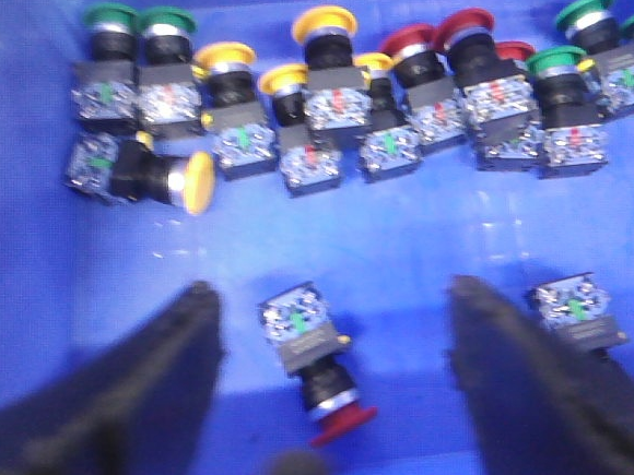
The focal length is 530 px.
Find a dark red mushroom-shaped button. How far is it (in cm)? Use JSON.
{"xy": [473, 18], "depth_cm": 32.7}
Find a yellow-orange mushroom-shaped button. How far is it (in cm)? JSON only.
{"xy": [318, 18], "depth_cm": 31.5}
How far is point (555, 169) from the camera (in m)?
0.33
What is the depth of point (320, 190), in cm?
33.6
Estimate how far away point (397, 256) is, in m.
0.33
